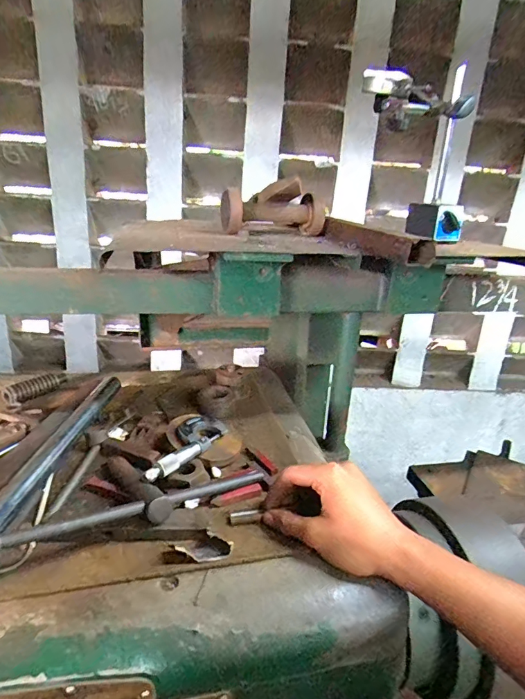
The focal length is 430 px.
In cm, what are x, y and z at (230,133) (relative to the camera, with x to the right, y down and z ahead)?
(-9.7, -66.7, 133.8)

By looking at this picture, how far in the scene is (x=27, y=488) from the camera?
1.281 feet

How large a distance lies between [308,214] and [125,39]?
3.349ft

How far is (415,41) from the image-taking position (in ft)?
4.163

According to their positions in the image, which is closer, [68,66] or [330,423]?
[330,423]

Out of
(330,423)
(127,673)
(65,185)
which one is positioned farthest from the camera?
(65,185)

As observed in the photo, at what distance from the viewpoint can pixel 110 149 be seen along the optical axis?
4.437 feet

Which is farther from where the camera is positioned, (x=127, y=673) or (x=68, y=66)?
(x=68, y=66)

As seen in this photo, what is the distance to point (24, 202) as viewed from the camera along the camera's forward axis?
142.5 cm

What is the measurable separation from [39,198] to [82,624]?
1.434 m

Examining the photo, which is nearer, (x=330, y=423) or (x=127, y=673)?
(x=127, y=673)

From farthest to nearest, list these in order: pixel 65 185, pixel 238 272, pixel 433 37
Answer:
pixel 65 185 > pixel 433 37 > pixel 238 272

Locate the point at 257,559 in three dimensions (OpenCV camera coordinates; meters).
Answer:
(-0.005, 0.183, 0.378)

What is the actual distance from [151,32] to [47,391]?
1.098 meters

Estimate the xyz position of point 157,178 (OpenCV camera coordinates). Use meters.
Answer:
(-0.332, -0.543, 1.375)

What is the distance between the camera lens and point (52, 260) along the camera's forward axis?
4.825ft

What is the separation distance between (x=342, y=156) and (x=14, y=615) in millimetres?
1347

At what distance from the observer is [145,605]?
0.334 meters

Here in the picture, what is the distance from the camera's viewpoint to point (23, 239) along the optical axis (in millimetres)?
1428

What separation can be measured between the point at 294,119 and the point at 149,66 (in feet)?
1.451

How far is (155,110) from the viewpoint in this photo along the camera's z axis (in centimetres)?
128.2

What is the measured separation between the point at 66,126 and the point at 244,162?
1.805 feet

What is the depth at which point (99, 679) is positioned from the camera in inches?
11.61
